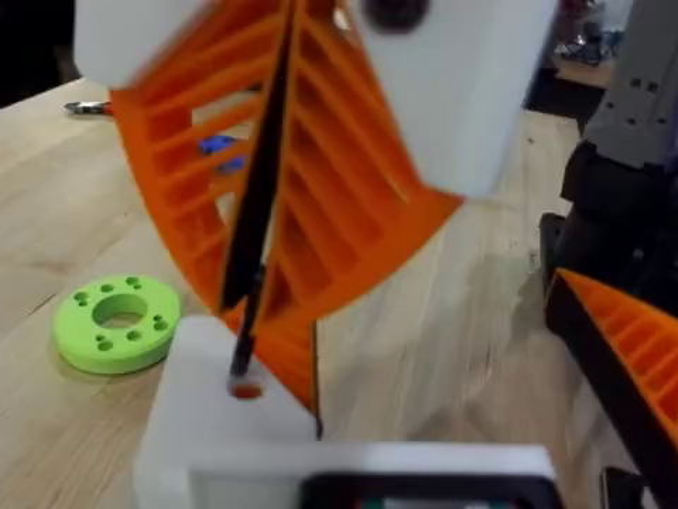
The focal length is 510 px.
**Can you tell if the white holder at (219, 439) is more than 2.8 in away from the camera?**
Yes

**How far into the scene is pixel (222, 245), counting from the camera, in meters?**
Roughly 0.143 m.

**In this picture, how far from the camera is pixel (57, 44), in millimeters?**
It's about 2341 mm away.

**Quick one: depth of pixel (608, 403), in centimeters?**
About 19.0 cm.

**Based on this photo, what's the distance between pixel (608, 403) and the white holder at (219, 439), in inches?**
Roughly 5.8 in in a straight line.

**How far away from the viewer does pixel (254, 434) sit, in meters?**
It's 0.115 m away.

